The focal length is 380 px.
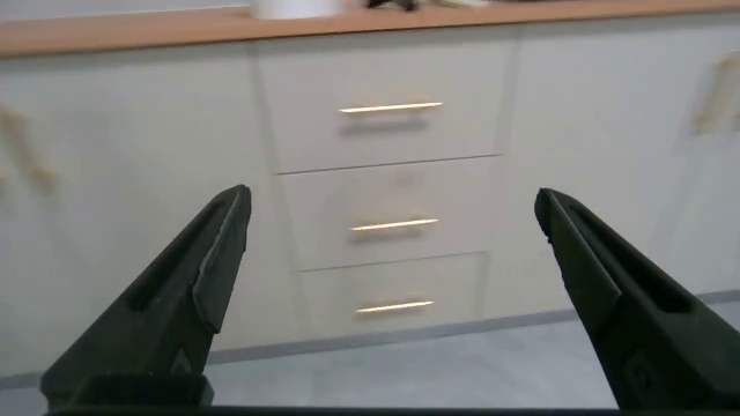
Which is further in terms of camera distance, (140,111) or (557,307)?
(557,307)

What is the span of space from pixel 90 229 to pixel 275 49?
464mm

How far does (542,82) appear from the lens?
63.1 cm

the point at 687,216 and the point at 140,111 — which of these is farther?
the point at 687,216

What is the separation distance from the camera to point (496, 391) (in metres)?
0.851

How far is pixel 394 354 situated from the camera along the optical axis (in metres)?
0.941

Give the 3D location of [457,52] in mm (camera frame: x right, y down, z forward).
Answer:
(137, -241, 586)

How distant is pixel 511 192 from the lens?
2.425 ft

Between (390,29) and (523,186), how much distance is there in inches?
15.54

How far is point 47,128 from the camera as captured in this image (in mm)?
573

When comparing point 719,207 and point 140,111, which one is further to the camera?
point 719,207

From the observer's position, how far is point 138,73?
54.4 cm

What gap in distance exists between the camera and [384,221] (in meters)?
0.731

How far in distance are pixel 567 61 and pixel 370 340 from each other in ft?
2.433

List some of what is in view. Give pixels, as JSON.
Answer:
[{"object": "utensils", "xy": [400, 0]}]

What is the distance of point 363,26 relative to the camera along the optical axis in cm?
53.4

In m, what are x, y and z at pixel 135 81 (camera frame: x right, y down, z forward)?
(-0.339, -0.185, 0.550)

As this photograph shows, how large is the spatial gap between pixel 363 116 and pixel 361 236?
23.8 cm
